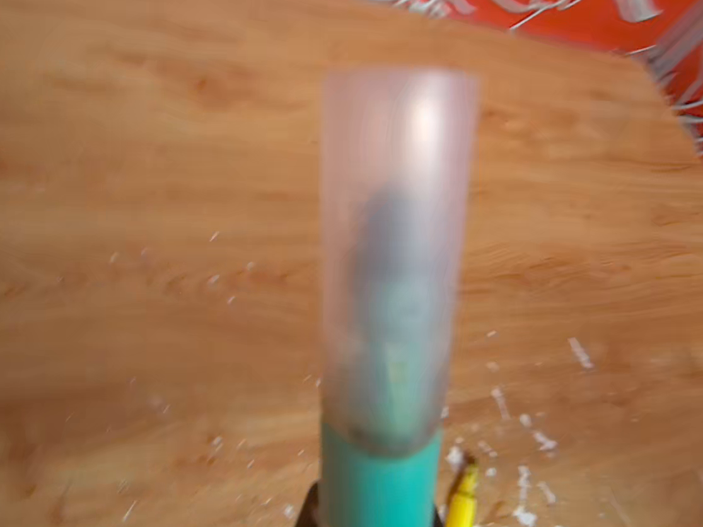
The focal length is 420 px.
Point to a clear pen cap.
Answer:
(397,193)

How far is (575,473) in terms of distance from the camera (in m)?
0.321

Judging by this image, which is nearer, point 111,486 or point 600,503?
point 111,486

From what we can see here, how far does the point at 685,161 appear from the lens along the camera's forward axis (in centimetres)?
58.2

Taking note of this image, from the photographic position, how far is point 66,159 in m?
0.301

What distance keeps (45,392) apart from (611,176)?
1.894ft

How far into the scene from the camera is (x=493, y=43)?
549mm

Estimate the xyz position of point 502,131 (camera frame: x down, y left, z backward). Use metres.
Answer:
(-0.139, -0.171, -0.475)

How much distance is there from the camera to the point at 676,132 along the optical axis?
1.992ft

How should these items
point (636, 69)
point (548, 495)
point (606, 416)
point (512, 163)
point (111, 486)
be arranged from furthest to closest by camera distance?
point (636, 69), point (512, 163), point (606, 416), point (548, 495), point (111, 486)

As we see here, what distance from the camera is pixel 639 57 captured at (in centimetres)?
71.6

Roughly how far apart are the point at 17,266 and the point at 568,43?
73.0 centimetres

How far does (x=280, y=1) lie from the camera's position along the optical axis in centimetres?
44.9

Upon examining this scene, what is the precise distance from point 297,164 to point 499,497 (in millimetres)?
283

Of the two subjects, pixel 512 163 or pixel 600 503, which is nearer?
pixel 600 503

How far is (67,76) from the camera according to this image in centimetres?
33.0

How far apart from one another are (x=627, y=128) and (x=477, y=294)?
0.384 m

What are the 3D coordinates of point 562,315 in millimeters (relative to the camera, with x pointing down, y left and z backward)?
(45, -193, -386)
